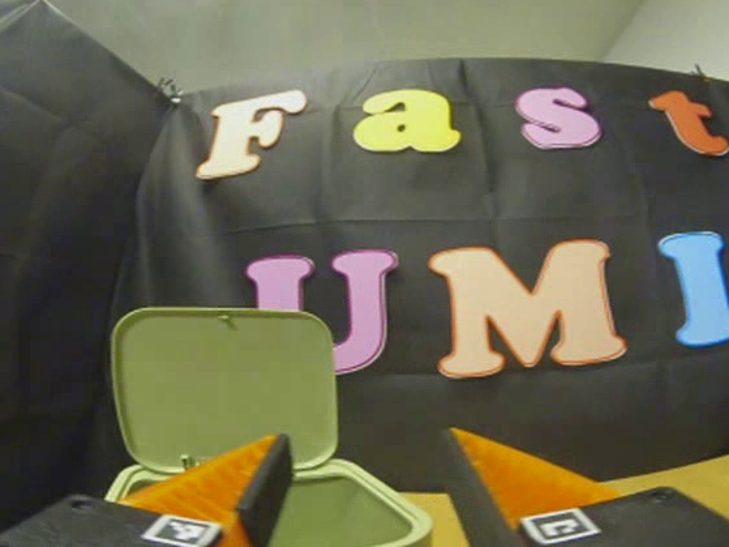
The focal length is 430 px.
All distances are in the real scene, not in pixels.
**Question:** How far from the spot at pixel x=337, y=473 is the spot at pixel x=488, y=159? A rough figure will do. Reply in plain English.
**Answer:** From the spot at pixel x=488, y=159 to the spot at pixel x=337, y=473 it is 74 centimeters.

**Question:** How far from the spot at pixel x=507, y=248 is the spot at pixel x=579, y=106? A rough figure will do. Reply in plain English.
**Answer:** From the spot at pixel x=579, y=106 to the spot at pixel x=507, y=248 it is 48 centimeters.

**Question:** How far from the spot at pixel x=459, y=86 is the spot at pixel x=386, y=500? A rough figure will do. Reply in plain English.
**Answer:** From the spot at pixel x=386, y=500 to the spot at pixel x=459, y=86 it is 100 centimeters.

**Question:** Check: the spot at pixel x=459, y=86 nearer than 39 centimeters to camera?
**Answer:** no

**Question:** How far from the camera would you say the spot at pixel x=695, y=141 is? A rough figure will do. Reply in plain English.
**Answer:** The depth of the spot at pixel x=695, y=141 is 70 centimeters.

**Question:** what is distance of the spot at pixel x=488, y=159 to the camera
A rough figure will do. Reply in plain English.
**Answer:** The z-distance from the camera to the spot at pixel x=488, y=159 is 82 centimeters.

